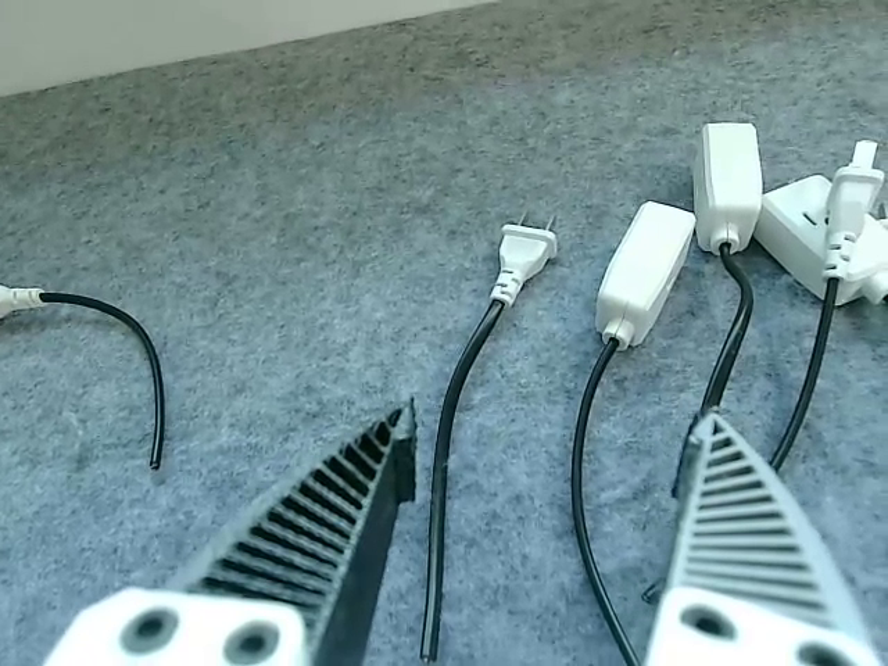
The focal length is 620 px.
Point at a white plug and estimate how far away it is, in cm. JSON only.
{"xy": [652, 253], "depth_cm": 22.1}
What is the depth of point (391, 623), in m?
0.187
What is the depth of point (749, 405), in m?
0.210
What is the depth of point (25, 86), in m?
0.412
